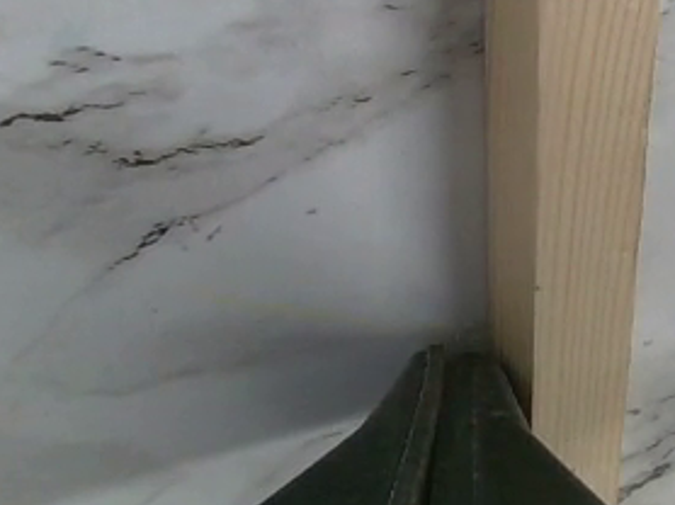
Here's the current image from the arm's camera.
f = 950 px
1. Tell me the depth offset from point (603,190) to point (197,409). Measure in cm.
It's 3.1 centimetres deeper.
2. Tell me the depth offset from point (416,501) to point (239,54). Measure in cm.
It's 3.1 centimetres deeper.
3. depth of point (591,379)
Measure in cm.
Depth: 13.0 centimetres.
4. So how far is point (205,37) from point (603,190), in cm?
Estimated: 5.2 centimetres.
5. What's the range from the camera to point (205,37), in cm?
11.7 centimetres.
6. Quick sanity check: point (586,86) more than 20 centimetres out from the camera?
No
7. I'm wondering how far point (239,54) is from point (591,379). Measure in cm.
Looks like 6.4 centimetres.
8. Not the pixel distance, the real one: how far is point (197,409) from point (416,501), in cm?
Around 6.5 centimetres.
